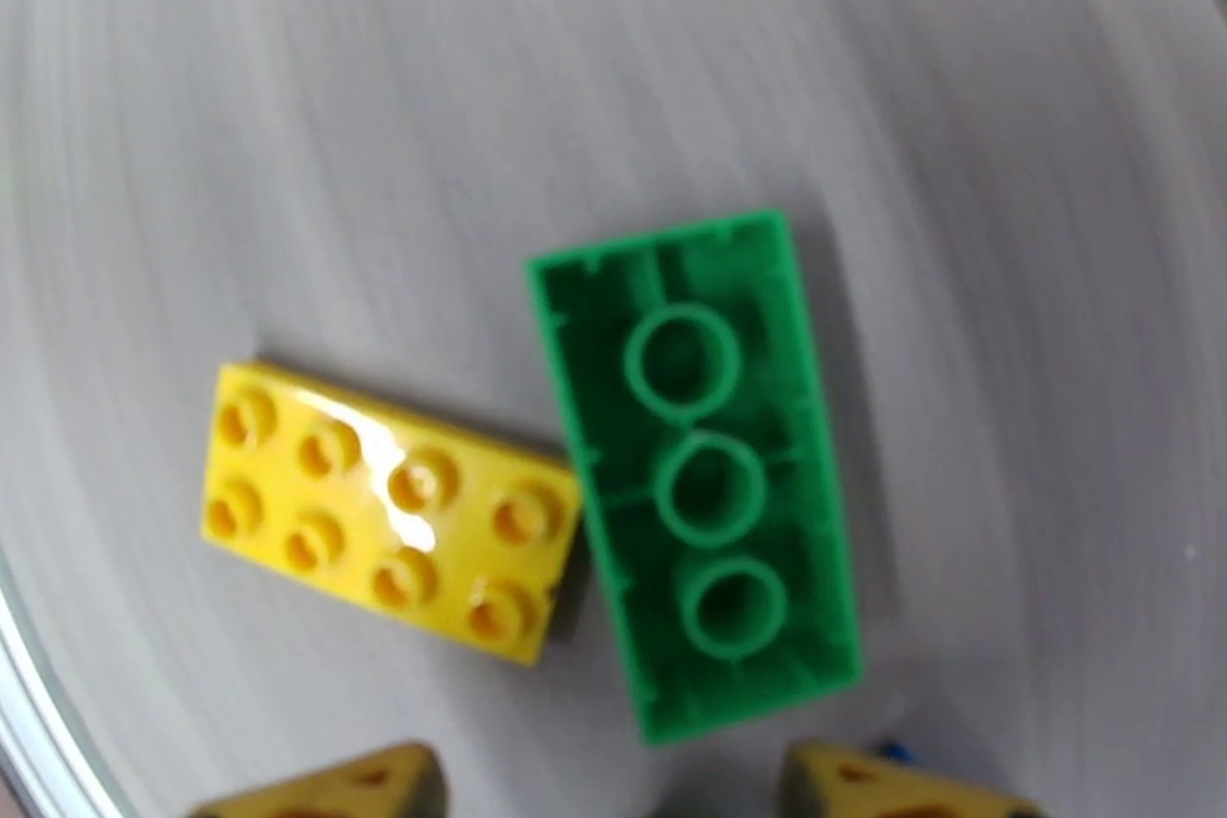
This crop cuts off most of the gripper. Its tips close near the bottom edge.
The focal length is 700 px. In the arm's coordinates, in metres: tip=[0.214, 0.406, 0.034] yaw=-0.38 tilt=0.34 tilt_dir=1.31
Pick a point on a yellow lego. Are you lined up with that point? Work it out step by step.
Yellow lego: pixel (435, 526)
Going straight down, the gripper lands at: (640, 701)
Offset right in the picture ≈ -0.031 m
Offset up in the picture ≈ 0.034 m
Picture right, in the arm's axes = (cos(yaw), sin(yaw)) = (cos(-0.38), sin(-0.38)) = (0.929, -0.371)
Picture up, in the arm's axes = (-sin(yaw), cos(yaw)) = (0.371, 0.929)
Move = offset right × picture right + offset up × picture up = -0.031 × (0.929, -0.371) + 0.034 × (0.371, 0.929) = (-0.016, 0.043) m
New position = tip + move = (0.214, 0.406) + (-0.016, 0.043) = (0.198, 0.449) m
Length of the move = √((-0.016)² + 0.043²) = 0.046 m
Lined up (within 0.02 m)? 0.046 ≥ 0.02, so no
